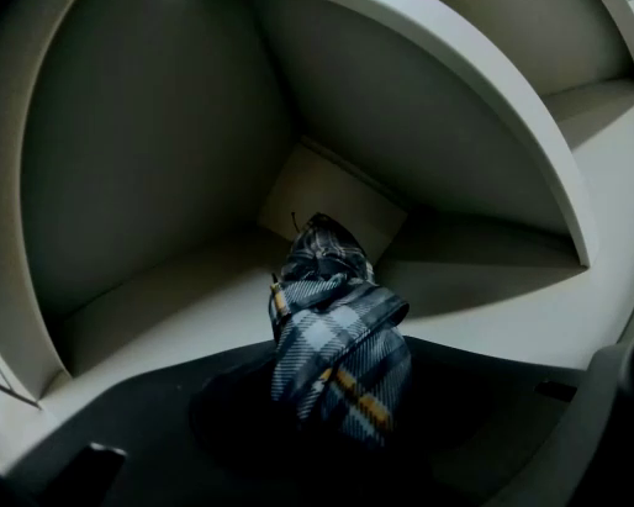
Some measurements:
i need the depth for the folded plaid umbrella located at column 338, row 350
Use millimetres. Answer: 71 millimetres
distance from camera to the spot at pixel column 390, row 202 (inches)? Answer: 14.6 inches
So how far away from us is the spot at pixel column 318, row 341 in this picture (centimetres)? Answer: 7.6 centimetres
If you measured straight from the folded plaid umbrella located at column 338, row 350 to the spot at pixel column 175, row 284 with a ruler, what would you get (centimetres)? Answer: 15.9 centimetres
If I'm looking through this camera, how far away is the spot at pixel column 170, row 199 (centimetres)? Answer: 12.8 centimetres
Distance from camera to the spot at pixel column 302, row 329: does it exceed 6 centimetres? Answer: Yes
